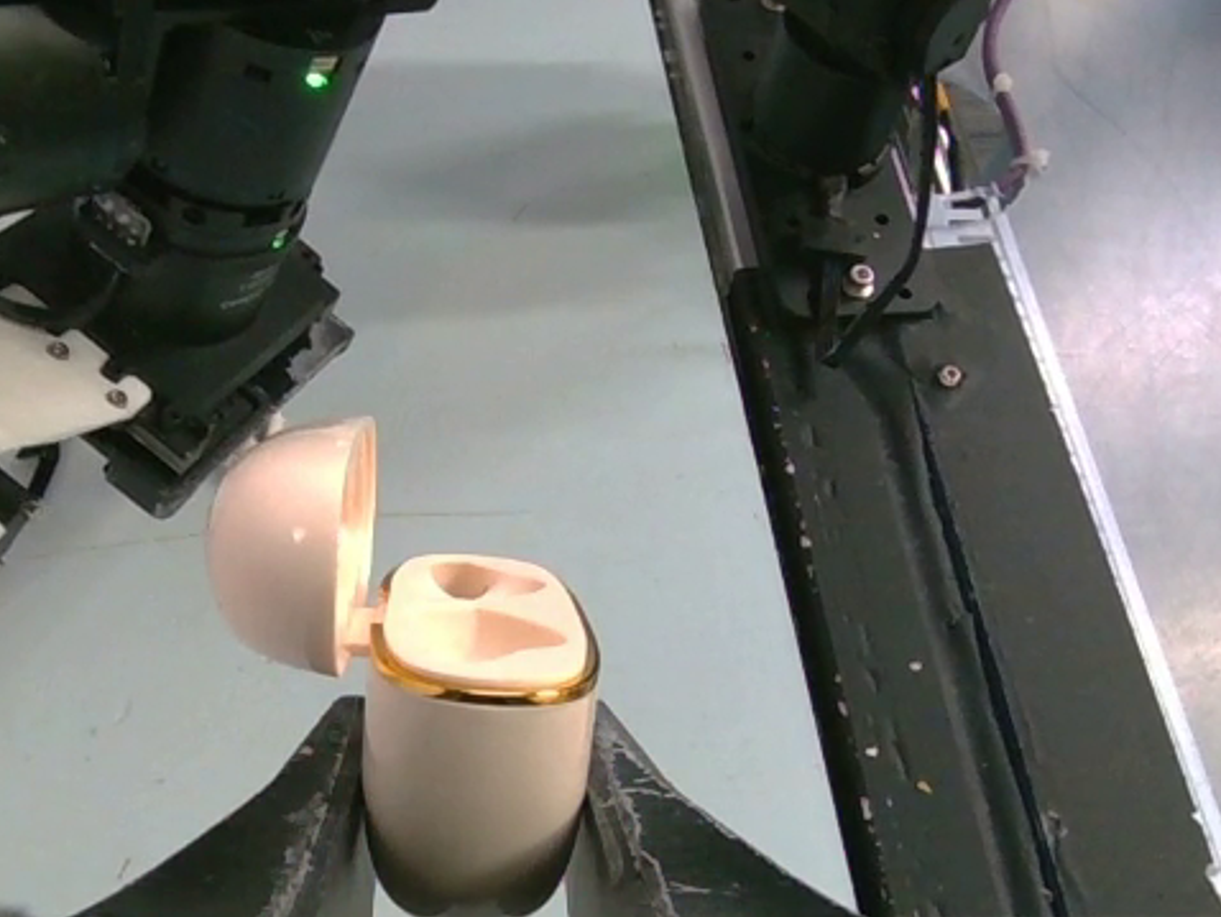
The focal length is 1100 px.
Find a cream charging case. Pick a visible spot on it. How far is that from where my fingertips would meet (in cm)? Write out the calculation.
Where the fingertips would meet: at (481, 727), depth ≈ 14.9 cm
Cream charging case: at (473, 642), depth ≈ 10.5 cm
Ahead = object depth - fingertip depth = 10.5 - 14.9 = -4.4 cm
Right of the fingertips ≈ 0.0 cm
Down from the fingertips ≈ -1.4 cm
Straight-line distance = sqrt(ahead^2 + right^2 + down^2) = sqrt((-4.4)^2 + 0.0^2 + (-1.4)^2) = 4.6 cm
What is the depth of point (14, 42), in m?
0.200
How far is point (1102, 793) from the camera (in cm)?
38.4
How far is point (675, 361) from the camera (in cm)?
45.4
